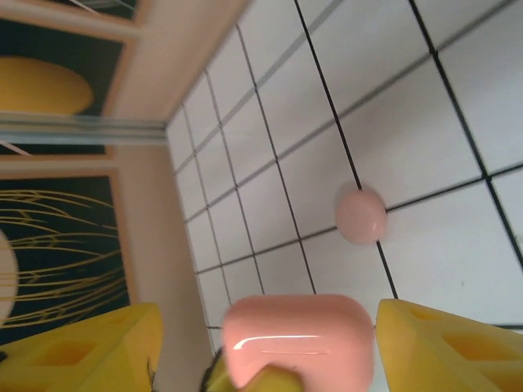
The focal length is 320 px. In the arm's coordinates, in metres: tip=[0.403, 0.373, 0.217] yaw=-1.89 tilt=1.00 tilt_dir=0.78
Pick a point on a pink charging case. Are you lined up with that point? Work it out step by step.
Pink charging case: at (319, 336)
Going straight down, the gripper lands at: (516, 234)
Gap right in the image ≈ -0.005 m
Gap up in the image ≈ -0.015 m
Image right, in the arm's axes = (cos(yaw), sin(yaw)) = (cos(-1.89), sin(-1.89)) = (-0.314, -0.949)
Image up, in the arm's axes = (-sin(yaw), cos(yaw)) = (0.949, -0.314)
Move = gap right * image right + gap up * image up = -0.005 * (-0.314, -0.949) + (-0.015) * (0.949, -0.314) = (-0.013, 0.009) m
Goal = tip + move = (0.403, 0.373) + (-0.013, 0.009) = (0.390, 0.382) m
Length of the move = sqrt((-0.013)^2 + 0.009^2) = 0.016 m
Lined up (within 0.02 m)? 0.016 < 0.02, so yes
